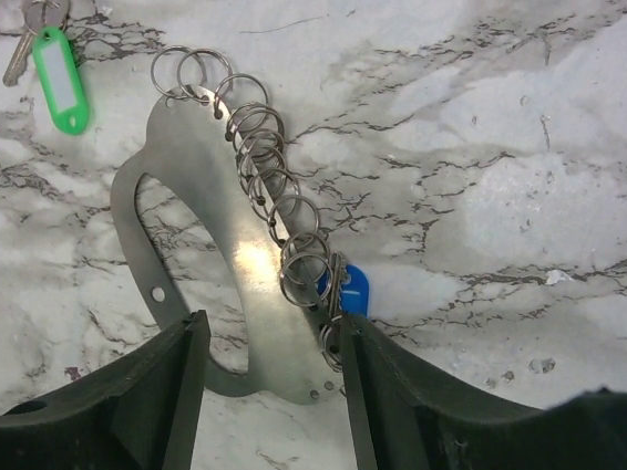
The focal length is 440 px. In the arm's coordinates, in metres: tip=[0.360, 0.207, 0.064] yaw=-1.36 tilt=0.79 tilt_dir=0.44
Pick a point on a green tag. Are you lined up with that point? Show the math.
Green tag: at (53, 58)
Where the gripper would land, going straight down: (298, 303)
Error right in the picture ~ -0.114 m
Error up in the picture ~ 0.114 m
Picture right, in the arm's axes = (cos(yaw), sin(yaw)) = (cos(-1.36), sin(-1.36)) = (0.209, -0.978)
Picture up, in the arm's axes = (-sin(yaw), cos(yaw)) = (0.978, 0.209)
Move = error right * picture right + error up * picture up = -0.114 * (0.209, -0.978) + 0.114 * (0.978, 0.209) = (0.088, 0.135) m
Goal = tip + move = (0.360, 0.207) + (0.088, 0.135) = (0.448, 0.342) m
Distance to move = sqrt(0.088**2 + 0.135**2) = 0.161 m
Lined up (within 0.02 m)? 0.161 >= 0.02, so no
